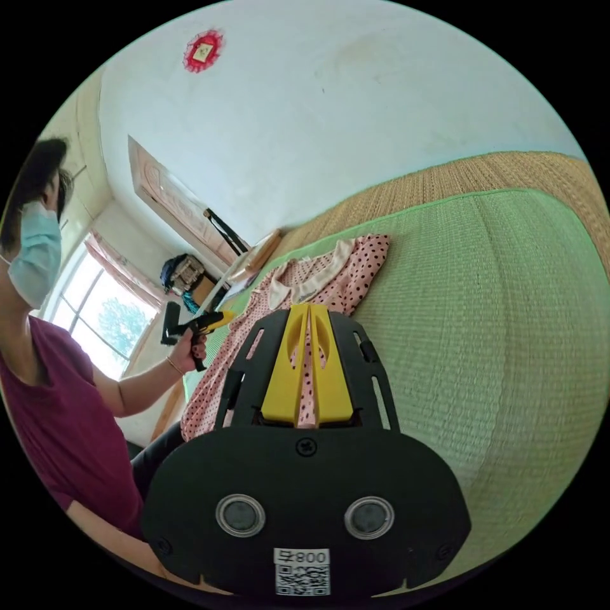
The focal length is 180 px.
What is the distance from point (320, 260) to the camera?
1.757 ft

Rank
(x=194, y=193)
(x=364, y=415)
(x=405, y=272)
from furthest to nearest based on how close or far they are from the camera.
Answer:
(x=194, y=193) > (x=405, y=272) > (x=364, y=415)

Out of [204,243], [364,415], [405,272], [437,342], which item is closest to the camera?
[364,415]

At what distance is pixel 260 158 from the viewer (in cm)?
72.2

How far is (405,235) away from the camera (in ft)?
1.09

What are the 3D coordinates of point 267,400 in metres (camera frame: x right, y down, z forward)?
(-0.015, 0.035, 0.063)

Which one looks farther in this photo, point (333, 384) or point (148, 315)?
point (148, 315)

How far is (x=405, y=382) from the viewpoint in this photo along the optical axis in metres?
0.18

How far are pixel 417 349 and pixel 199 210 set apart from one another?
2.21m

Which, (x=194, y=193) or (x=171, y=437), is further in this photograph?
(x=194, y=193)

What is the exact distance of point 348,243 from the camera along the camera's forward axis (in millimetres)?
442

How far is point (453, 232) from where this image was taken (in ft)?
0.80

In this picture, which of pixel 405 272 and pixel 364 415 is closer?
pixel 364 415

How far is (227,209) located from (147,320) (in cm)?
311.9

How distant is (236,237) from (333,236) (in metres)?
1.24

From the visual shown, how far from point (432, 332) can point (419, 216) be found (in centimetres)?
30.0

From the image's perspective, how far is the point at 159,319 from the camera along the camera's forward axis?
276.7 centimetres

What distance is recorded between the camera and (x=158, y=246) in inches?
109.91

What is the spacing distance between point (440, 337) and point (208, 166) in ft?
4.81

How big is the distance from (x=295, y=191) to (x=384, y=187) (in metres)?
0.49

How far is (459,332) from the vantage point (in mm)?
165

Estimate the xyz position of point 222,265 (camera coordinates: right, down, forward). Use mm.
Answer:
(-1304, -682, 2522)

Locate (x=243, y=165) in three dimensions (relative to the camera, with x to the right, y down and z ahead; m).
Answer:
(-0.367, -0.833, 0.794)
